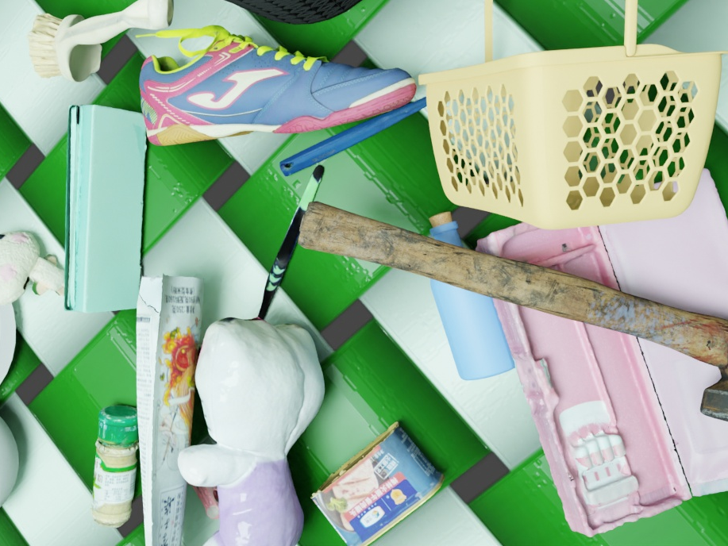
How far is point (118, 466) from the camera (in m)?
0.67
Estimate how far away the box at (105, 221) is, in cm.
67.7
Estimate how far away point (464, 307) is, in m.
0.55
